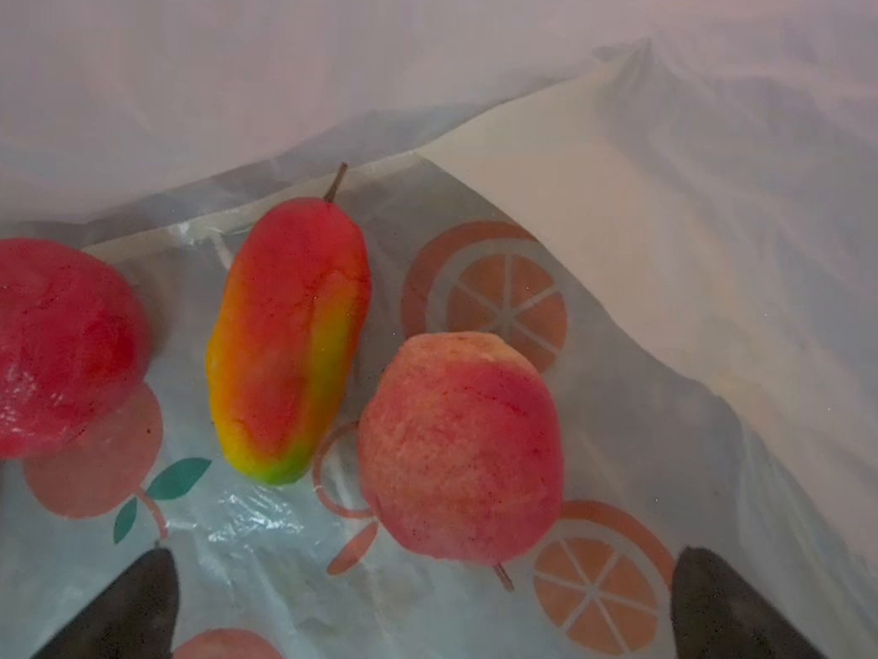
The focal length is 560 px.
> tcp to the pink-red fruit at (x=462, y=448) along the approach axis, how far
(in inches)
roughly 1.9 in
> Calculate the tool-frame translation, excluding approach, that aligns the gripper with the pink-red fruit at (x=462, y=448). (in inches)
right by 0.4 in and down by 0.9 in
